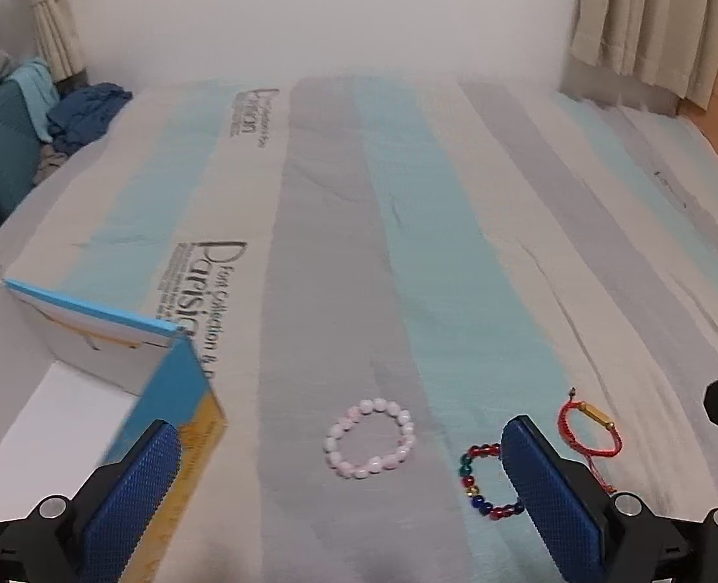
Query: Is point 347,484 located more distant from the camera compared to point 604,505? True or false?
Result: true
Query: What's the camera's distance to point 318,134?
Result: 76.0cm
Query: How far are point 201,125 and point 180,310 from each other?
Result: 56.1cm
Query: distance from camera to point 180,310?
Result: 41.0cm
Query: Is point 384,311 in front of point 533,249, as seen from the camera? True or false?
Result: true
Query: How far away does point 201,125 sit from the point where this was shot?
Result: 78.3cm
